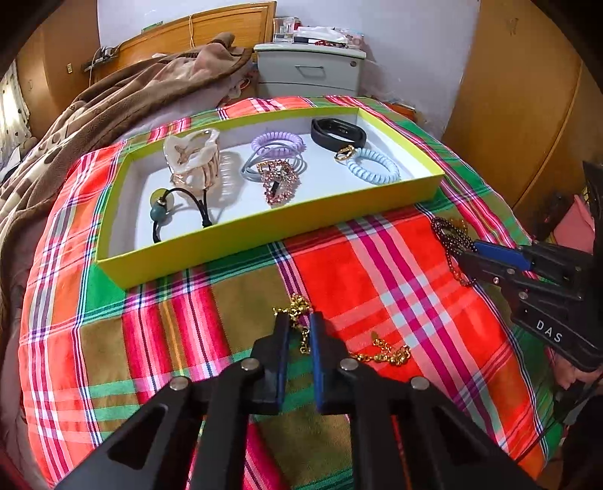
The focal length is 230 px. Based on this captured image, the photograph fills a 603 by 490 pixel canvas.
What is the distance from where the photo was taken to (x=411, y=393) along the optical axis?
0.062 m

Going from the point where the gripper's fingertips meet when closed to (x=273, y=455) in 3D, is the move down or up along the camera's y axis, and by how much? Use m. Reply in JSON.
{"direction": "down", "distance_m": 0.063}

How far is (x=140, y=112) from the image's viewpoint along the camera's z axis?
13.69 inches

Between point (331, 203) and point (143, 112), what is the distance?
51.3cm

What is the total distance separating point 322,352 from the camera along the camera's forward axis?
8.8cm

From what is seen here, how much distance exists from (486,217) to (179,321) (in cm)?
30.0

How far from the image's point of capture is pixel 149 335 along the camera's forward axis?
0.113 meters

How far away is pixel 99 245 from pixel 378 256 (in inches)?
7.54

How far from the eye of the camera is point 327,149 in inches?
8.85

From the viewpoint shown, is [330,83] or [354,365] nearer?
[354,365]

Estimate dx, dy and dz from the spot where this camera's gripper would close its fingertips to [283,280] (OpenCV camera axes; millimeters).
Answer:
(-9, -22, 9)

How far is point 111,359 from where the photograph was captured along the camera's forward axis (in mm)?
100

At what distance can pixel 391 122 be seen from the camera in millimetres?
294

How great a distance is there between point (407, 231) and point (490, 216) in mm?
140

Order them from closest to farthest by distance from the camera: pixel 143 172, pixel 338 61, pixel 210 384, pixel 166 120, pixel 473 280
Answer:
pixel 210 384, pixel 473 280, pixel 143 172, pixel 166 120, pixel 338 61

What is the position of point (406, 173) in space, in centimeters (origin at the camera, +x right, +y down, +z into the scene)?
(11.2, -8.9, 21.0)

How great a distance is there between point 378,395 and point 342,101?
426 mm

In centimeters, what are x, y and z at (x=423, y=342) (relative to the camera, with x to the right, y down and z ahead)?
(7.6, 5.1, 12.1)

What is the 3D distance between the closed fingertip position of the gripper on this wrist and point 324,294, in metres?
0.022

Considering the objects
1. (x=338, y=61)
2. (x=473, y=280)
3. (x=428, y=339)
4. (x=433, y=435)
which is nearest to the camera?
(x=433, y=435)

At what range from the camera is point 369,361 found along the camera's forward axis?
0.376 ft

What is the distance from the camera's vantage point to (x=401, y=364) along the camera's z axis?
11.3 centimetres

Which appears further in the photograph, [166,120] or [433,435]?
[166,120]

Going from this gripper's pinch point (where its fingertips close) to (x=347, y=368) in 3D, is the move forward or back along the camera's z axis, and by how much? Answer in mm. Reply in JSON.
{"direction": "back", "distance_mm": 55}

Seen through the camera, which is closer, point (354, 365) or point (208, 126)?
point (354, 365)

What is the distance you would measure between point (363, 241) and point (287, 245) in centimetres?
5.3

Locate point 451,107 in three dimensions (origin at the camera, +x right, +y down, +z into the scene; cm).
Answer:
(89.6, -88.7, 91.0)
